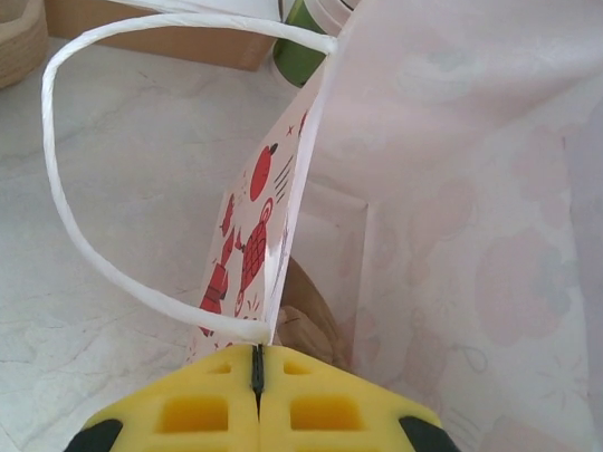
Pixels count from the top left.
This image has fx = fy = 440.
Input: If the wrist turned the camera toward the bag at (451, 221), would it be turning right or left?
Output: Right
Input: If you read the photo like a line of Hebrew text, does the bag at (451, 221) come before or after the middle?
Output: Before
